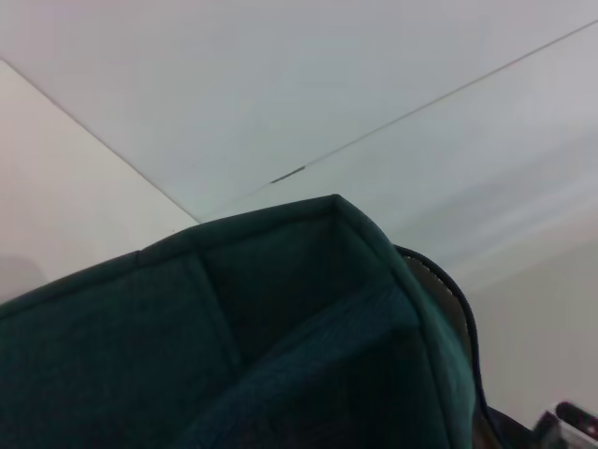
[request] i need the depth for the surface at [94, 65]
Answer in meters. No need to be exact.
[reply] 0.42m
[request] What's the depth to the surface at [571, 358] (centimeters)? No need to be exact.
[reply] 159cm
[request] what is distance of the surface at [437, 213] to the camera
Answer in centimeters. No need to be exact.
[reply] 96cm
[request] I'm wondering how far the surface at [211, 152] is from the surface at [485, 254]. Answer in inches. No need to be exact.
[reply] 36in
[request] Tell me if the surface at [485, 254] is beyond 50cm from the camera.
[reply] Yes
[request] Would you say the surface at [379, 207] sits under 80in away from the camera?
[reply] Yes
